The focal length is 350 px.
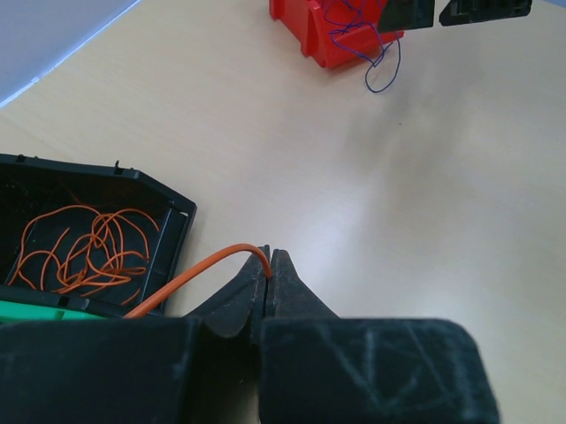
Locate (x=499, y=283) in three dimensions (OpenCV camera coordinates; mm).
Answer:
(206, 64, 331)

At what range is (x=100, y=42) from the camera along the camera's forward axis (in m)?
0.48

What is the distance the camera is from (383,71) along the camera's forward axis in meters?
0.45

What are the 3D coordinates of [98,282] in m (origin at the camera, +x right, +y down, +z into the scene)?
(-0.176, 0.062, 0.324)

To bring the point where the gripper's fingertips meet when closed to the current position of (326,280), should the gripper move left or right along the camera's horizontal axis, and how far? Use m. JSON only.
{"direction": "right", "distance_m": 0.045}

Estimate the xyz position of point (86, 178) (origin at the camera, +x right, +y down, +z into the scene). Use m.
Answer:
(-0.175, -0.033, 0.301)

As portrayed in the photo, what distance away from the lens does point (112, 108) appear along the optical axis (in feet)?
1.39

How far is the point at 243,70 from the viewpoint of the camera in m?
0.45

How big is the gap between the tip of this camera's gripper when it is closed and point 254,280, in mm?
46

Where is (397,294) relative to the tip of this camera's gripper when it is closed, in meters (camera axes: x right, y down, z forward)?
(0.111, 0.057, 0.176)

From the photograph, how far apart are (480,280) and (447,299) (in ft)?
0.14

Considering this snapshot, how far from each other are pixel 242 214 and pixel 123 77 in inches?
10.24

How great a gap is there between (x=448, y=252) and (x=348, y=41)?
276 mm

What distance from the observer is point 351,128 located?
412mm

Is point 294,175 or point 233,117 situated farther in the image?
point 233,117

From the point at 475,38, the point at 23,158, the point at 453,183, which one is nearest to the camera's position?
the point at 23,158

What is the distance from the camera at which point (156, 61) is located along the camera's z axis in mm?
461

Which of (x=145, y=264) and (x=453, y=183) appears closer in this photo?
(x=145, y=264)

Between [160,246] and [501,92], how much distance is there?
451mm

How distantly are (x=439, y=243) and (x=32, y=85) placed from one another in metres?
0.53

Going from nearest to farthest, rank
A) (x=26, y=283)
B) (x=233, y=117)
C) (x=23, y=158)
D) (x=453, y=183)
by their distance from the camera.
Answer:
(x=23, y=158) → (x=26, y=283) → (x=453, y=183) → (x=233, y=117)

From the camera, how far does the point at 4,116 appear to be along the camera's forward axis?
1.370ft

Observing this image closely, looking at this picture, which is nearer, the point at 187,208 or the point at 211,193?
the point at 187,208

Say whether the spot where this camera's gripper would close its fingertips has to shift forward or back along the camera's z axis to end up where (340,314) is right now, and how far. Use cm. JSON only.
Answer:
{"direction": "forward", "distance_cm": 16.7}

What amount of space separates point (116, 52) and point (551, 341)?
600 mm

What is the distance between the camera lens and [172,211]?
31.3cm

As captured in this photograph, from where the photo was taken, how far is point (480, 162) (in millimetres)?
391
